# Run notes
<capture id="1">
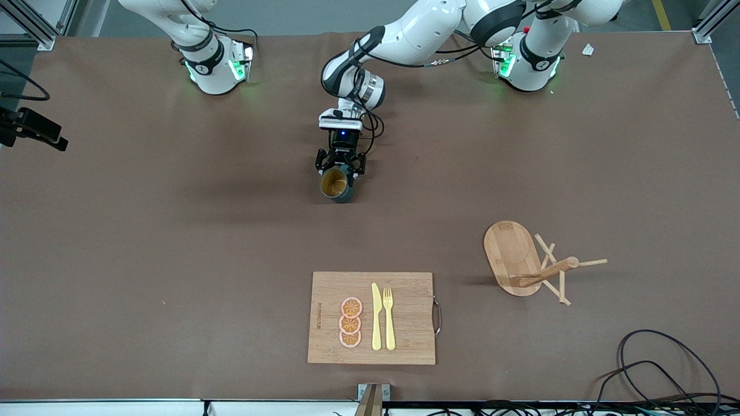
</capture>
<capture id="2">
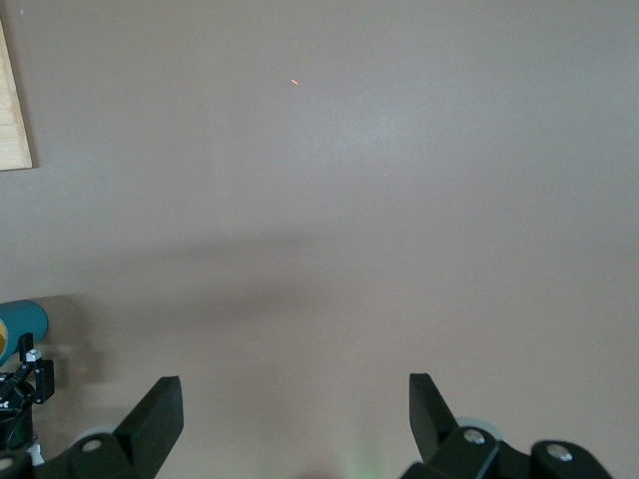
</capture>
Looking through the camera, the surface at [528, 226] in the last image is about 620 millimetres away.
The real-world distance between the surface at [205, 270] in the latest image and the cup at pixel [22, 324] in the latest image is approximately 279 millimetres.
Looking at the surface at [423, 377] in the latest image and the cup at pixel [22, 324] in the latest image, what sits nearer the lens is the surface at [423, 377] in the latest image.
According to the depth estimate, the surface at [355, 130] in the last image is 591 millimetres from the camera.
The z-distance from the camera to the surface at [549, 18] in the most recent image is 568 millimetres.
